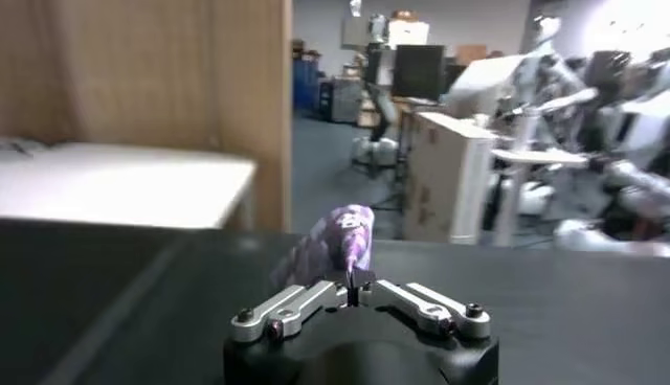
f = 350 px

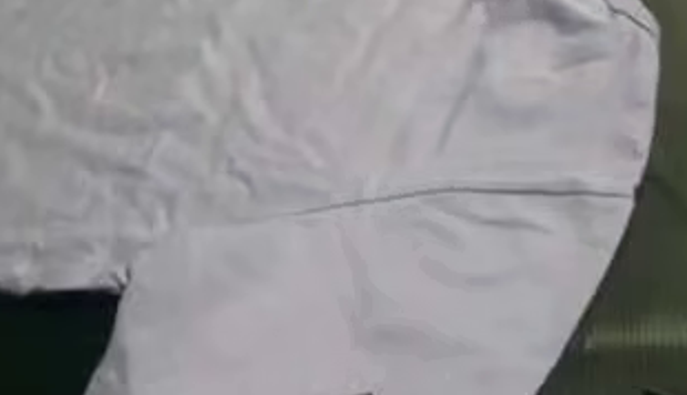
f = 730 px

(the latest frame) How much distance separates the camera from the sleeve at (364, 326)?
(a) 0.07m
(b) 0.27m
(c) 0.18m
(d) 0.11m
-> (b) 0.27m
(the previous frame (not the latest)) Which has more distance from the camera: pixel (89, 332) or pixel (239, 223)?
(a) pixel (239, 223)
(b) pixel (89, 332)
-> (a) pixel (239, 223)
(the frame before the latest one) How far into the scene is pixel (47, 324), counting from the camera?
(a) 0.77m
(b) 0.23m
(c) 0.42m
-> (c) 0.42m
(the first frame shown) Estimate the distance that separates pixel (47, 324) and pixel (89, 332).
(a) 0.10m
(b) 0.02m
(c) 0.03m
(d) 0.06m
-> (d) 0.06m
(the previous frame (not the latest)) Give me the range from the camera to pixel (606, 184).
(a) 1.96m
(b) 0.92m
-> (a) 1.96m
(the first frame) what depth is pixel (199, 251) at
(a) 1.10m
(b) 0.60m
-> (b) 0.60m
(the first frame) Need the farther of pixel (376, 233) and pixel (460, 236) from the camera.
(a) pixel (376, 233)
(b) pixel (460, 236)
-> (a) pixel (376, 233)
